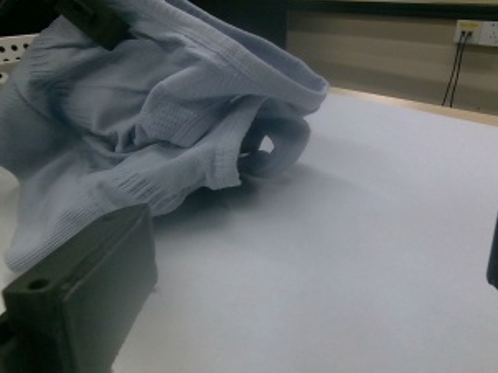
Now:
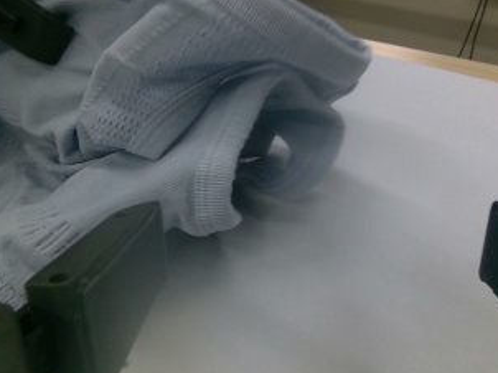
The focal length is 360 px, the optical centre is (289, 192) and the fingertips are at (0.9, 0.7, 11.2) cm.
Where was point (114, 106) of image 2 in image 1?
[164, 114]
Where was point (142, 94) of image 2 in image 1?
[182, 108]
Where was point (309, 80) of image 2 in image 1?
[287, 103]
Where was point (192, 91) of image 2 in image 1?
[211, 107]
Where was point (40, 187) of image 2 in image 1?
[98, 167]
